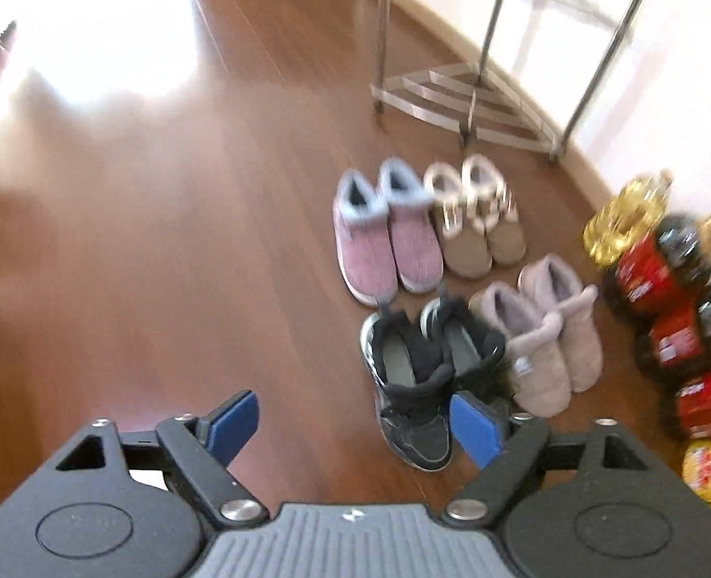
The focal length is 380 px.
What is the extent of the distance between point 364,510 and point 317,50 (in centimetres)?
138.8

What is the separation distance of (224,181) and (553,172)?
34.63 inches

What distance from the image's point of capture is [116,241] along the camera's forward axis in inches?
33.03

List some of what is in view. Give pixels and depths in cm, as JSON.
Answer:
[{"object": "metal corner rack", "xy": [469, 101], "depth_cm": 102.0}]

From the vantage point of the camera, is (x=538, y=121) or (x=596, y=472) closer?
(x=596, y=472)

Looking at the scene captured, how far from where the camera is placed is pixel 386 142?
3.152 feet

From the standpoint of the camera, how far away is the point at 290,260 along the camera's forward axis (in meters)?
0.820

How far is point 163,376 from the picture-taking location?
0.715 meters

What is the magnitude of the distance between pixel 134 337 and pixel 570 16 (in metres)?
1.239

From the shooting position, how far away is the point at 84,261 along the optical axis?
819 mm

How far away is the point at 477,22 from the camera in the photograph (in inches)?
37.44

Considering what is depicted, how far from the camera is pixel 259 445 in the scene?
0.668 meters

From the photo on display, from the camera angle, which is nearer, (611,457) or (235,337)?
(611,457)

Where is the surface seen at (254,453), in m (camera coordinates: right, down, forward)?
(-0.191, 0.308, 0.661)

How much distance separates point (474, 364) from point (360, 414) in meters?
0.245

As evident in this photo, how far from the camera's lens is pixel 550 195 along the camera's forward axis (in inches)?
35.67

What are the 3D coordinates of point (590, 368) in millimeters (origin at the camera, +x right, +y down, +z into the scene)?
(465, 151, 649)
